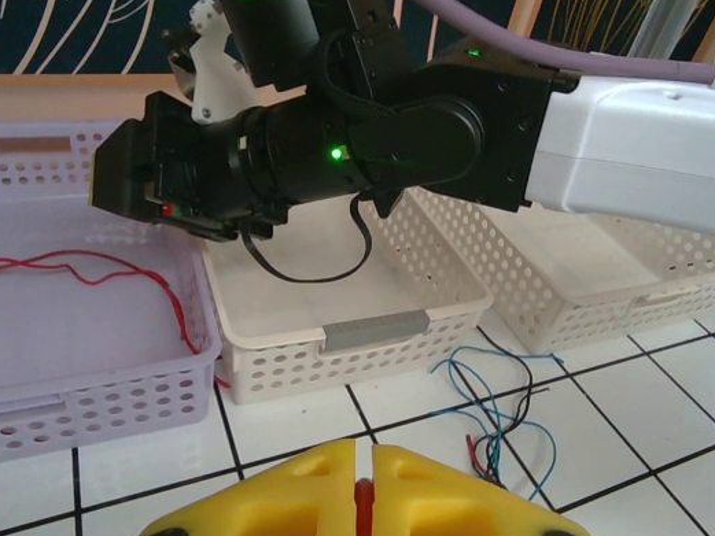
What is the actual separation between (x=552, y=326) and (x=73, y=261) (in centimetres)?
43.0

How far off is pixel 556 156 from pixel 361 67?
9.1 cm

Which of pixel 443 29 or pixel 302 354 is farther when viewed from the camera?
pixel 443 29

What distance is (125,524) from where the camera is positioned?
1.065 ft

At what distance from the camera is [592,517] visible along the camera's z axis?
37.9 cm

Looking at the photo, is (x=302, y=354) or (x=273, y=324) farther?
(x=273, y=324)

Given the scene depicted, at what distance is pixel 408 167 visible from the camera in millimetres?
235

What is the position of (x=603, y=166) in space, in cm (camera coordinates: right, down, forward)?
(9.5, -3.9, 21.1)

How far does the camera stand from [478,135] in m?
0.21

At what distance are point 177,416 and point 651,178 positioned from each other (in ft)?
1.04

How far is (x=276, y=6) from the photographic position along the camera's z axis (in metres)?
0.24

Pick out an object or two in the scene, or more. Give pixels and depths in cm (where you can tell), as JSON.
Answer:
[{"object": "red cable", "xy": [51, 266]}, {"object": "thin red strand", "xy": [362, 525]}, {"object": "lilac basket", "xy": [54, 416], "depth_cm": 32.3}]

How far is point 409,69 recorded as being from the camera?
0.27m

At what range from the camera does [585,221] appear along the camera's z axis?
0.70m

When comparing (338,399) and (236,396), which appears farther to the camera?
(338,399)

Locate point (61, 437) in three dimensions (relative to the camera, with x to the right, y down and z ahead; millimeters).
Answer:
(-190, 109, 342)

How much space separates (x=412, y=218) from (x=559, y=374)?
0.20 metres

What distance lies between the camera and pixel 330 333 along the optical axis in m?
0.36
